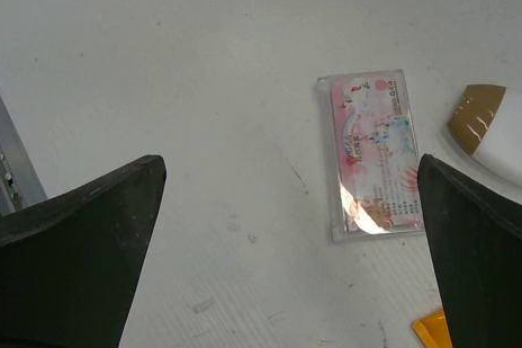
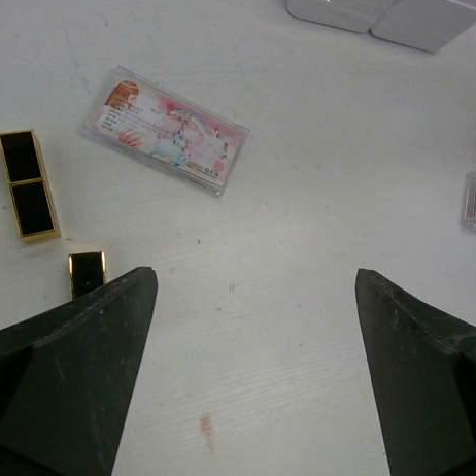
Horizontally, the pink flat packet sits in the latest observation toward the left.
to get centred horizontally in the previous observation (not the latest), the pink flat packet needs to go left.
